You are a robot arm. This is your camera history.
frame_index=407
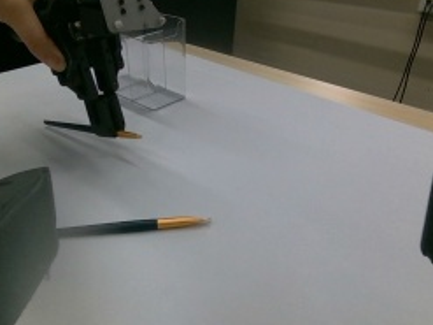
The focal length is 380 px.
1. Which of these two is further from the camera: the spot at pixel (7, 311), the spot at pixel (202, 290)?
the spot at pixel (202, 290)
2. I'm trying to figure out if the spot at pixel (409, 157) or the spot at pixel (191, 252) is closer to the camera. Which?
the spot at pixel (191, 252)
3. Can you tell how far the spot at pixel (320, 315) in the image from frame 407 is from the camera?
roughly 9.0 inches
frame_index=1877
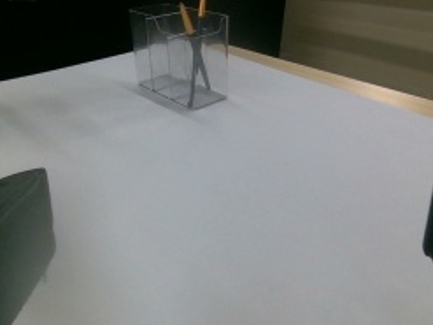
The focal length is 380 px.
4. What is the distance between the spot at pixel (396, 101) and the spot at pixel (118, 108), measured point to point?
roughly 14.3 inches
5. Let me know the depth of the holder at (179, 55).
roughly 16.8 inches
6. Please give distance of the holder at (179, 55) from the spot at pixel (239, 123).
roughly 4.1 inches
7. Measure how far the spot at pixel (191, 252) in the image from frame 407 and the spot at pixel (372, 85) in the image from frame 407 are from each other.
roughly 60.0 inches
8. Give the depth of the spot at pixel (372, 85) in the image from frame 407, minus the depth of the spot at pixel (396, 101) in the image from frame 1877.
42.5 inches
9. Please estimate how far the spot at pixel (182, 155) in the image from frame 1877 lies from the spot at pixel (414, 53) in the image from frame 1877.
roughly 56.0 inches
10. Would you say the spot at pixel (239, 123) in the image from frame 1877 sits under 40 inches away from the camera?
yes
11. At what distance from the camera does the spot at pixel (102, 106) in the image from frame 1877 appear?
roughly 18.4 inches
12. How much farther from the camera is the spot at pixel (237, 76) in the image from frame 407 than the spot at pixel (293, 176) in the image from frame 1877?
9.0 inches
